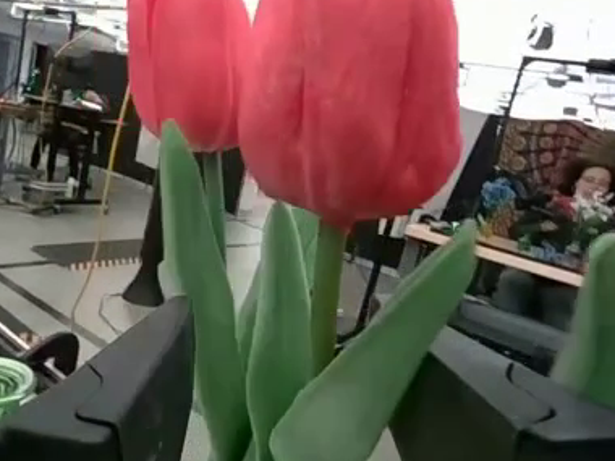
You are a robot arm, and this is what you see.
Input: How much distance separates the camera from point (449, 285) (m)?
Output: approximately 0.08 meters
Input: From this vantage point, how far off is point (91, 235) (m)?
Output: approximately 4.23 meters
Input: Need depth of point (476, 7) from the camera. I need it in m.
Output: approximately 4.04 meters
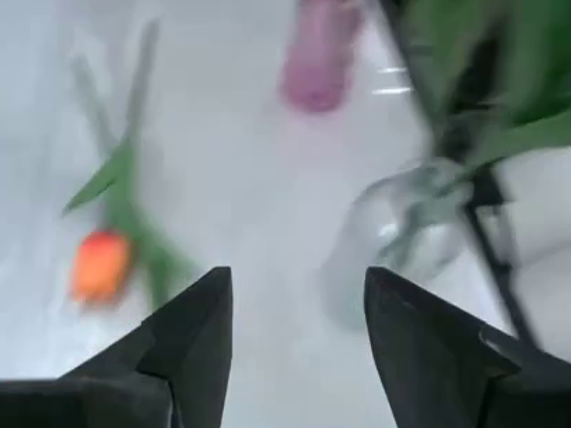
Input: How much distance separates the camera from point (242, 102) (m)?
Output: approximately 0.43 meters
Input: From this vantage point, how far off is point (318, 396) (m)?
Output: approximately 0.29 meters
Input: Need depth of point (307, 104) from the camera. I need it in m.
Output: approximately 0.43 meters
